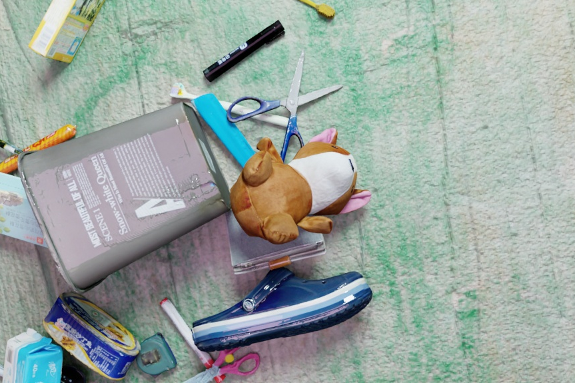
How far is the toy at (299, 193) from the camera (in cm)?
78.1
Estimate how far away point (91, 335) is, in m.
0.87
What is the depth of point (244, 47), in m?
0.86
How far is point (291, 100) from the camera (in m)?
0.85
